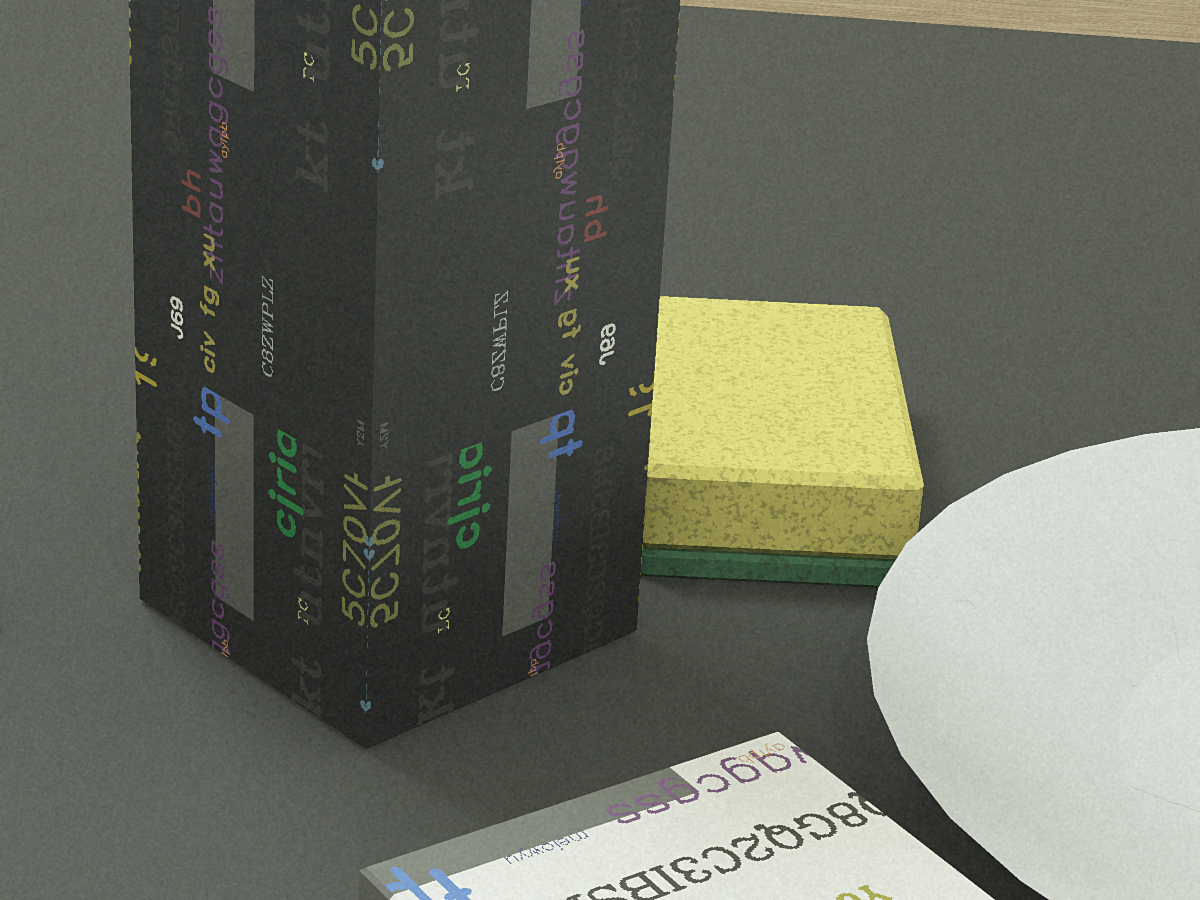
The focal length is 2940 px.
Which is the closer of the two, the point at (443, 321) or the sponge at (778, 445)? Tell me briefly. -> That would be the point at (443, 321).
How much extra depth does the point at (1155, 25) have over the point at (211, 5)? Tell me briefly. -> Around 348.9 centimeters deeper.
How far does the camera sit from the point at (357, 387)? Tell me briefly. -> Estimated at 49.3 centimeters.
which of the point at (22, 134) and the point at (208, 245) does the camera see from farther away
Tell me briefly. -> The point at (22, 134) is deeper.
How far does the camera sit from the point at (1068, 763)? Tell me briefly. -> Roughly 51.6 centimeters.
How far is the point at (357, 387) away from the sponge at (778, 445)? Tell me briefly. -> approx 12.0 centimeters
